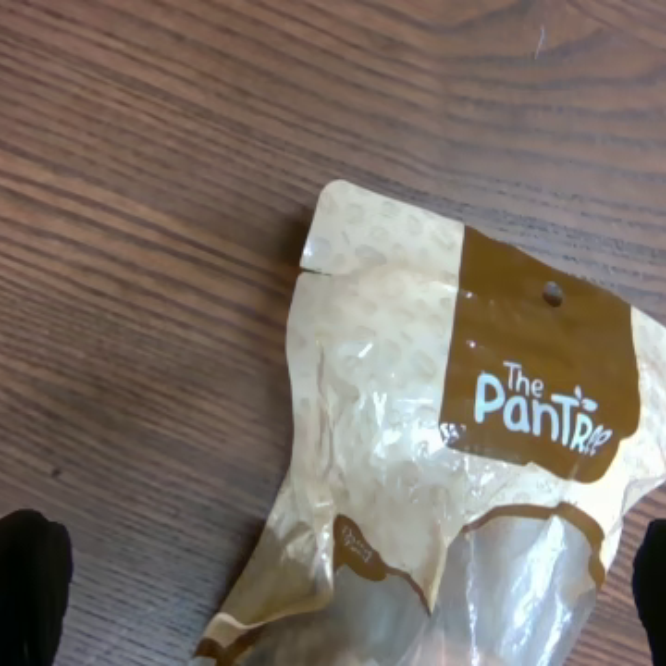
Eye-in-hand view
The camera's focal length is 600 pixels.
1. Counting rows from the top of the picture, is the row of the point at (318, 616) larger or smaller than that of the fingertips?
The row number is larger for the point at (318, 616).
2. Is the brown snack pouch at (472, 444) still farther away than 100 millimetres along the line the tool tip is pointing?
No
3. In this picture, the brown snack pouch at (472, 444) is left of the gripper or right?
Going by the photo, right.
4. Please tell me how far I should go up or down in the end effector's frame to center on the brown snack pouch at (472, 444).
It's 21 millimetres down in the gripper's frame.
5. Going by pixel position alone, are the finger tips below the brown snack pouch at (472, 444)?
Yes.
